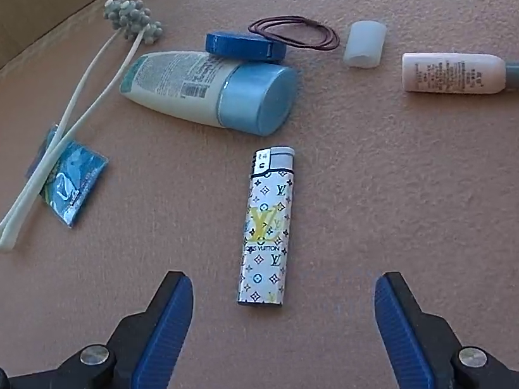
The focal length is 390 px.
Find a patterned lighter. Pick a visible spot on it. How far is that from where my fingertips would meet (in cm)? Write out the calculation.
Where the fingertips would meet: at (285, 286), depth ~ 12.9 cm
Patterned lighter: at (267, 226), depth ~ 19.0 cm
Forward = object depth - fingertip depth = 19.0 - 12.9 = 6.1 cm
Right of the fingertips ~ -0.8 cm
Down from the fingertips ~ -1.3 cm
Straight-line distance = sqrt(forward**2 + right**2 + down**2) = sqrt(6.1**2 + (-0.8)**2 + (-1.3)**2) = 6.3 cm
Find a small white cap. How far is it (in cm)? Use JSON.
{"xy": [366, 38], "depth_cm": 21.3}
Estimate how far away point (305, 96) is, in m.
0.225
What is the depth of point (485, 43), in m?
0.194
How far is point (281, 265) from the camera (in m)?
0.182
